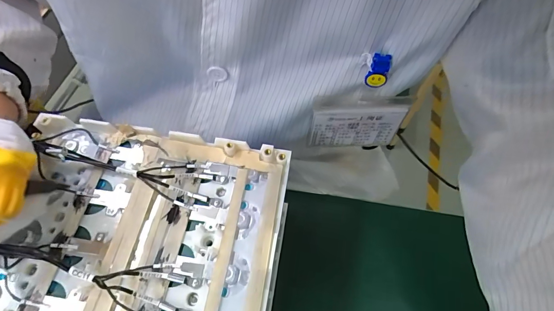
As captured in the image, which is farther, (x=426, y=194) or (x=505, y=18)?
(x=426, y=194)

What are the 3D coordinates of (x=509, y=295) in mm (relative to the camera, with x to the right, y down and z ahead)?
(186, 113, 259)

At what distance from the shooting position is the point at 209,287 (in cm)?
23.8

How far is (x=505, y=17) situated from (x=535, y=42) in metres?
0.02

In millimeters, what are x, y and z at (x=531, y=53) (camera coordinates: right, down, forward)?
(162, -65, 206)

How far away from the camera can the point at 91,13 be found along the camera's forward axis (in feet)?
0.81

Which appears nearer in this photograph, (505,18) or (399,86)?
(505,18)

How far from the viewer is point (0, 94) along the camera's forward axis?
0.28 meters

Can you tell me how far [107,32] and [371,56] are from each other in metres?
0.22

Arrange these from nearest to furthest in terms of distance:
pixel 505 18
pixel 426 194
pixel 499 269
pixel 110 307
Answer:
1. pixel 505 18
2. pixel 110 307
3. pixel 499 269
4. pixel 426 194

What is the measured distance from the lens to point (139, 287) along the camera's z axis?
237 millimetres

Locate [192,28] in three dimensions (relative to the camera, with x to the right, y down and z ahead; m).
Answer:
(-0.072, -0.109, 0.276)

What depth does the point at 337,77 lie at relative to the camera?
29.1 centimetres

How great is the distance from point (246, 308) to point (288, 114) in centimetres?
17.6

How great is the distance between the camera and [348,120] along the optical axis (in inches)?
12.89

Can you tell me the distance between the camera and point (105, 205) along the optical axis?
270 mm

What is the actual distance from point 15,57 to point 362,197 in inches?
16.51

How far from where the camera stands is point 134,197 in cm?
27.0

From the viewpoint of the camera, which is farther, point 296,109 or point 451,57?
point 296,109

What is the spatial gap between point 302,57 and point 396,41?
0.266 ft

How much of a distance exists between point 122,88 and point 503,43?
0.33 m

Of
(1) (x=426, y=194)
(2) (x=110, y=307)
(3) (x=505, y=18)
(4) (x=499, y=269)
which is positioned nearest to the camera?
(3) (x=505, y=18)

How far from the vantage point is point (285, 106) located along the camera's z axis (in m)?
0.32
